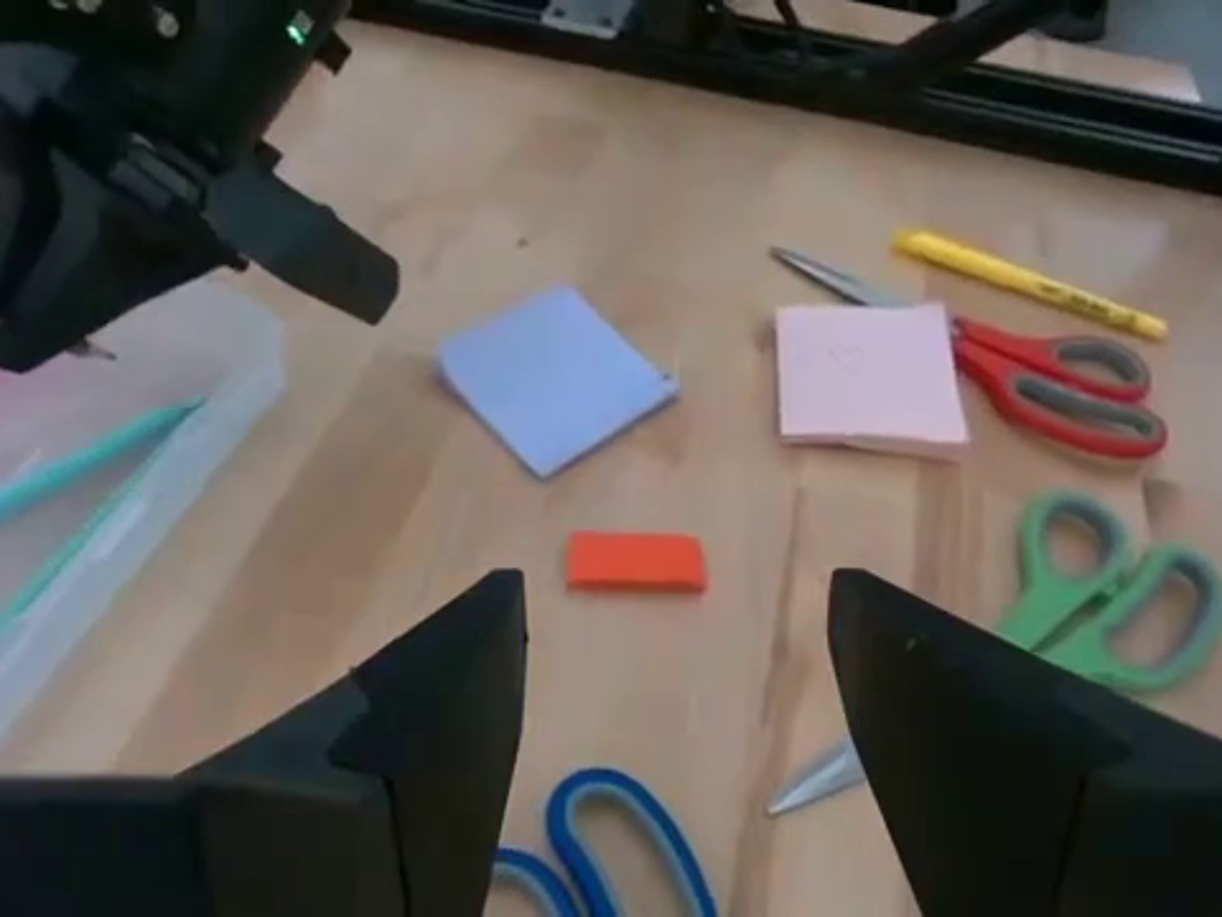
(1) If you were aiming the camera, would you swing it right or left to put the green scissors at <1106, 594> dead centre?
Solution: right
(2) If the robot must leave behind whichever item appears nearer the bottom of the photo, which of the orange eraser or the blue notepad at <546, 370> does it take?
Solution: the blue notepad
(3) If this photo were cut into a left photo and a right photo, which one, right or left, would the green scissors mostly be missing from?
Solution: left
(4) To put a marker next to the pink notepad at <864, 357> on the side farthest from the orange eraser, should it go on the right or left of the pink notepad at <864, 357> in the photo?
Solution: right
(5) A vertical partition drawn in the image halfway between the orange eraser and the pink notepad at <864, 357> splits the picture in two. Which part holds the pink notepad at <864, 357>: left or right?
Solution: right
